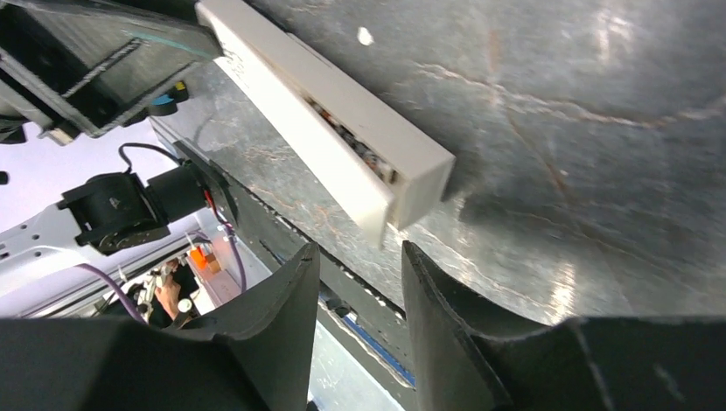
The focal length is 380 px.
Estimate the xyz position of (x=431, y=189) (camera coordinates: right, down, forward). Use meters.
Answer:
(0.024, -0.006, 0.132)

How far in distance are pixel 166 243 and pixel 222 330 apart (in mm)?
852

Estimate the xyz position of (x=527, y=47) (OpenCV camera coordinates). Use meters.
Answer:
(0.041, -0.039, 0.093)

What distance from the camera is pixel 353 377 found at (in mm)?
373

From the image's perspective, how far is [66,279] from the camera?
71.5 centimetres

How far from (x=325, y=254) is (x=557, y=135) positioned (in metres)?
0.21

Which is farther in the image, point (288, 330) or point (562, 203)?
point (562, 203)

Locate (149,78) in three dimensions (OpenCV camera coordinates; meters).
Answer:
(-0.110, -0.065, 0.192)

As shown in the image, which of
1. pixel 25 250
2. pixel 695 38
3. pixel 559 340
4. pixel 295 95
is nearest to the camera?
pixel 559 340

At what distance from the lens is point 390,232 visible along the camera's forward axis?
0.619 ft

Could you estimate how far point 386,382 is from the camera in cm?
29.5

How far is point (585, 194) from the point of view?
0.10 metres

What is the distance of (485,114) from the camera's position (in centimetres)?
11.2

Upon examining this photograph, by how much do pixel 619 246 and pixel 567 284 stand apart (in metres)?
0.02

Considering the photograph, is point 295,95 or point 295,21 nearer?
point 295,95

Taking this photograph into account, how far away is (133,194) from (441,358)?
46.8cm

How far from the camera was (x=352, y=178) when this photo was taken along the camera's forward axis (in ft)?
0.42

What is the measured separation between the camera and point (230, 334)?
6.1 centimetres

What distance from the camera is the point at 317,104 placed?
13.6 centimetres

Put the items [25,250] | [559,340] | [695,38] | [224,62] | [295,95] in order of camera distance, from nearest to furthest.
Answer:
[559,340] < [695,38] < [295,95] < [224,62] < [25,250]

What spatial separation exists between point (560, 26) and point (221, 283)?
2.696 ft

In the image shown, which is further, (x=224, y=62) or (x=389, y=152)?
(x=224, y=62)

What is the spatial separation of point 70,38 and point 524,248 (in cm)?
21.8
